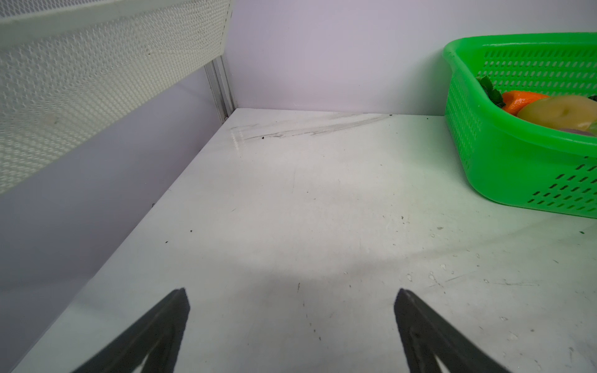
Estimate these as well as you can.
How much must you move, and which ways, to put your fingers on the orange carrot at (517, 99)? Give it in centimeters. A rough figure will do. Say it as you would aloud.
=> thirty-three centimetres to the right, five centimetres up, twenty-five centimetres forward
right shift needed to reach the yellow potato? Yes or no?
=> yes
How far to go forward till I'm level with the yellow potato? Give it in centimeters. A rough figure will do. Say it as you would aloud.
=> twenty-one centimetres
